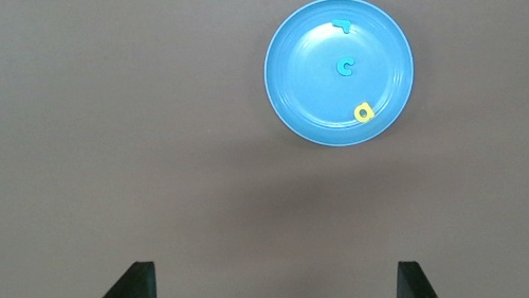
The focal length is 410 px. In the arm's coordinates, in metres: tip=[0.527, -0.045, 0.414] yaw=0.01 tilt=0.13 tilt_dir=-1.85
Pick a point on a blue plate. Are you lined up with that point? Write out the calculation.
Blue plate: pixel (290, 100)
Spot straight below the gripper: (307, 97)
Error right in the image ≈ -0.022 m
Error up in the image ≈ -0.004 m
Image right, in the arm's axes = (cos(yaw), sin(yaw)) = (cos(0.01), sin(0.01)) = (1.000, 0.010)
Image up, in the arm's axes = (-sin(yaw), cos(yaw)) = (-0.010, 1.000)
Move = error right × image right + error up × image up = -0.022 × (1.000, 0.010) + (-0.004) × (-0.010, 1.000) = (-0.022, -0.004) m
Goal = tip + move = (0.527, -0.045) + (-0.022, -0.004) = (0.505, -0.049) m
Distance to move = √((-0.022)² + (-0.004)²) = 0.022 m
Lined up (within 0.02 m)? 0.022 ≥ 0.02, so no
